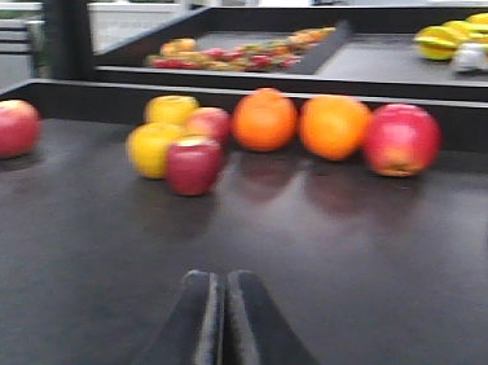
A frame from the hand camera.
**Is it false that the red apple sits right of the photo's centre? Answer in JSON.**
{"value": "no"}

**I want a half-size crop that includes the red apple. Which half do I discard, left or right? Answer in JSON.**
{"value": "left"}

